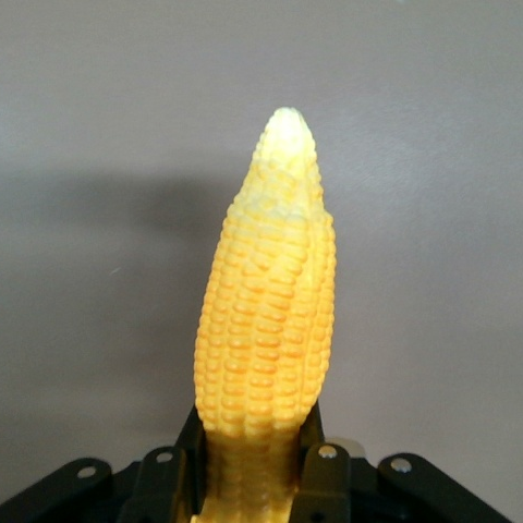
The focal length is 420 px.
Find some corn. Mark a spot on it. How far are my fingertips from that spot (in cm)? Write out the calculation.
Where the fingertips would meet: pixel (257, 416), depth ≈ 16.4 cm
Corn: pixel (266, 320), depth ≈ 12.5 cm
Ahead = object depth − fingertip depth = 12.5 − 16.4 = -3.9 cm
Right of the fingertips ≈ 0.5 cm
Down from the fingertips ≈ -4.3 cm
Straight-line distance = √(ahead² + right² + down²) = √((-3.9)² + 0.5² + (-4.3)²) = 5.8 cm
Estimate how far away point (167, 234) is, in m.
0.261
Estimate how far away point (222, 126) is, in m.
0.250
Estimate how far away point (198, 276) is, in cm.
26.8
